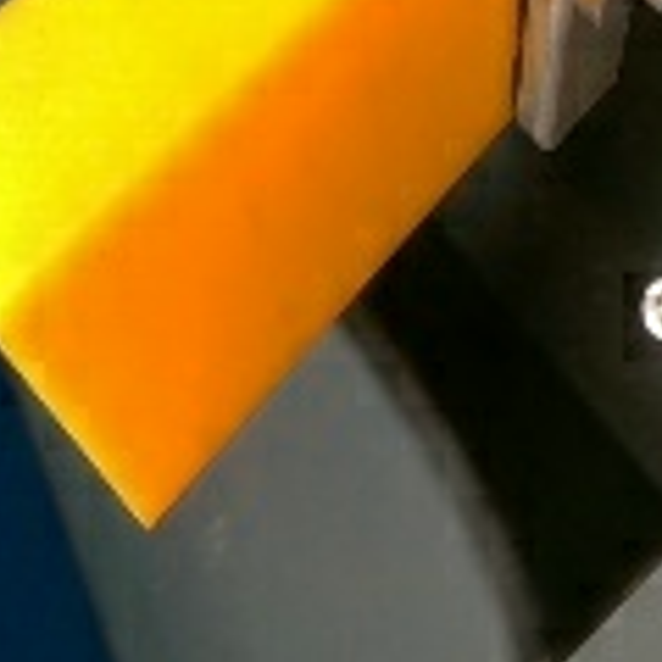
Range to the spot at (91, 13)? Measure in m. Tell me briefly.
In this image, the depth of the spot at (91, 13) is roughly 0.108 meters.
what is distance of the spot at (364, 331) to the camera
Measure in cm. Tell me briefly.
From the viewpoint of this photo, the spot at (364, 331) is 16.3 centimeters away.
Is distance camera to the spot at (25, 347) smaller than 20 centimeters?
Yes
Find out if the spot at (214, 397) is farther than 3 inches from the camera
Yes
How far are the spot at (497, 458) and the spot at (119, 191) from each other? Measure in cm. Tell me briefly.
From the spot at (497, 458) to the spot at (119, 191) it is 8.0 centimeters.
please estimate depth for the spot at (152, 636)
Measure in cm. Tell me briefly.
The spot at (152, 636) lies at roughly 29.4 centimeters from the camera.
